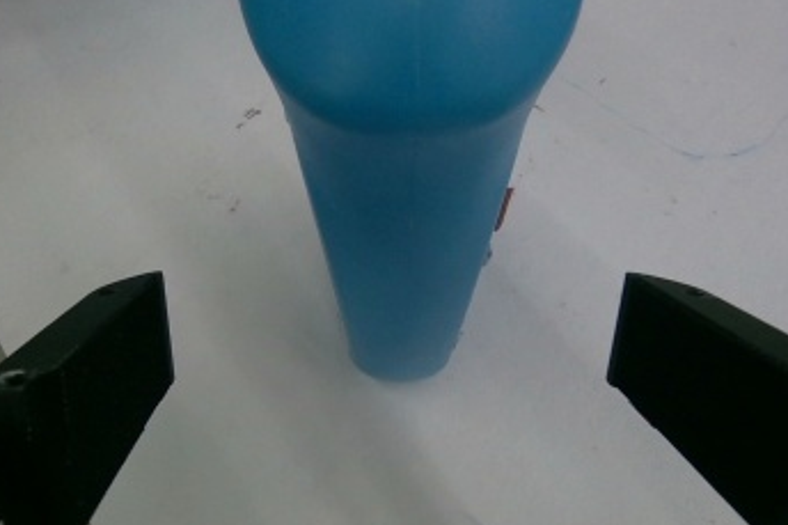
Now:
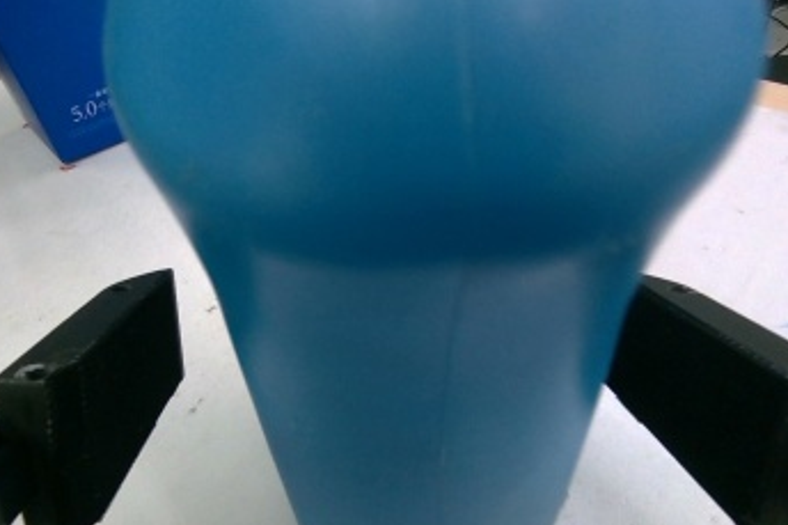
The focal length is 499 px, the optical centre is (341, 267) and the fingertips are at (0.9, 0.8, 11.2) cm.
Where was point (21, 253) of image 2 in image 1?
[58, 67]
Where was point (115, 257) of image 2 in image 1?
[147, 75]
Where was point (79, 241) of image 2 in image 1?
[110, 57]
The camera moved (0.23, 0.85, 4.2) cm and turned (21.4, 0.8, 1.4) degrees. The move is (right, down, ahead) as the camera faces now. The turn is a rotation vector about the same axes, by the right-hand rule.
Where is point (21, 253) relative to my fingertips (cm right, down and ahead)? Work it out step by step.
In image 1: (58, 67)
Lens distortion: small
Corrected for the turn = (58, 67) rotated by (-21.4, -0.8, -1.4) degrees = (67, 269)
Parallax in x = 67 - 21 = 46 px
Pixels from centre = 67 - 341 = -274 px
Depth = (focal length * move right - pixels from centre * move ahead) / parallax = (499 * 0.23 - (-274) * 4.2) / 46 = (114.77 - (-1150.8)) / 46 = 1265.57 / 46 = 27.5 cm
Right of the camera = (x - centre x) * depth / focal length = (21 - 341) * 27.5 / 499 = -17.6 cm
Down from the camera = (y - centre y) * depth / focal length = (253 - 267) * 27.5 / 499 = -0.8 cm
From the fingertips = (right, down, depth) - fingertips = (-17.6, -0.8, 27.5) - (0.9, 0.8, 11.2) = (-18.5, -1.6, 16.3) cm
Between the fingers? no
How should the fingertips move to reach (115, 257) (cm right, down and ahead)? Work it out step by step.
In image 1: (147, 75)
Lens distortion: small
Corrected for the turn = (147, 75) rotated by (-21.4, -0.8, -1.4) degrees = (150, 274)
Parallax in x = 150 - 115 = 35 px
Pixels from centre = 150 - 341 = -191 px
Depth = (focal length * move right - pixels from centre * move ahead) / parallax = (499 * 0.23 - (-191) * 4.2) / 35 = (114.77 - (-802.2)) / 35 = 916.97 / 35 = 26.2 cm
Right of the camera = (x - centre x) * depth / focal length = (115 - 341) * 26.2 / 499 = -11.9 cm
Down from the camera = (y - centre y) * depth / focal length = (257 - 267) * 26.2 / 499 = -0.5 cm
From the fingertips = (right, down, depth) - fingertips = (-11.9, -0.5, 26.2) - (0.9, 0.8, 11.2) = (-12.8, -1.3, 15.0) cm
Between the fingers? no
